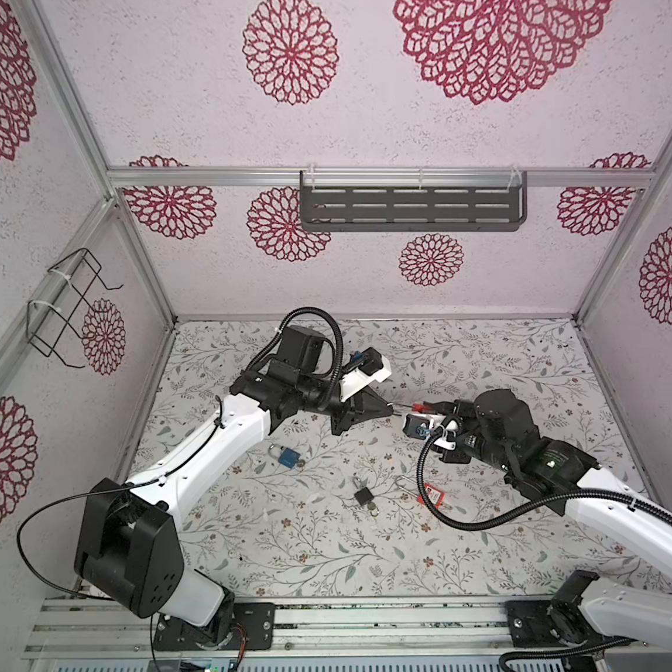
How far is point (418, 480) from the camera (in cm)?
62.2
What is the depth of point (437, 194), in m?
0.96
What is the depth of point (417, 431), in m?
0.64
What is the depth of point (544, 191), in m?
1.00
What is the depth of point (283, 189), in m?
0.98
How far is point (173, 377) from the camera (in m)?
1.11
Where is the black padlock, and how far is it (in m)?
(364, 494), 0.907 m
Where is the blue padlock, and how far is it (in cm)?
(289, 458), 95.7 cm
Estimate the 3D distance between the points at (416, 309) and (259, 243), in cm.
47.7
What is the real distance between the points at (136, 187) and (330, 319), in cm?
65.7
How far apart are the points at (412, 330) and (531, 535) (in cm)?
58.7
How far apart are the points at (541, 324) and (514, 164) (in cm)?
47.1
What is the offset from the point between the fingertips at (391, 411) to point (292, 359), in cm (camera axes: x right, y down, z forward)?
-15.2, -8.8, -11.4
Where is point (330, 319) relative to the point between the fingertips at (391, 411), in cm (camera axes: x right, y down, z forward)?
-9.6, -14.6, -12.4
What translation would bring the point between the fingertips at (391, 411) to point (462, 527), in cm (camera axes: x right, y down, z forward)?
8.3, 13.8, -15.9
